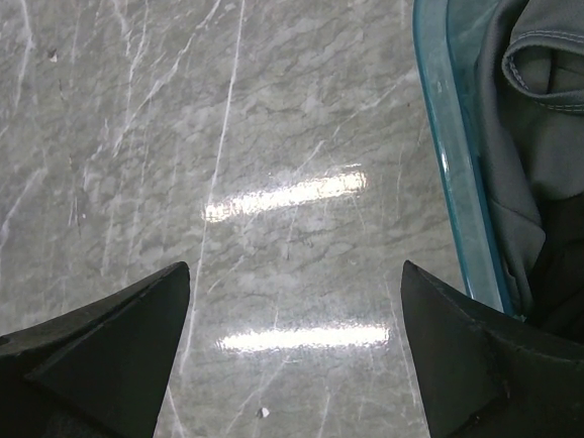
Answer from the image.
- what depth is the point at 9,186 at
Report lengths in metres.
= 0.427
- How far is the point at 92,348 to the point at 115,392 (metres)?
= 0.017
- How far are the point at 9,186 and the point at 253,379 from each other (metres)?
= 0.335
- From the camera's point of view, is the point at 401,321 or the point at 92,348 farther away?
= point at 401,321
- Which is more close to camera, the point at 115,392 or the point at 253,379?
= point at 115,392
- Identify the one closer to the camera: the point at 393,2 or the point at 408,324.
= point at 408,324
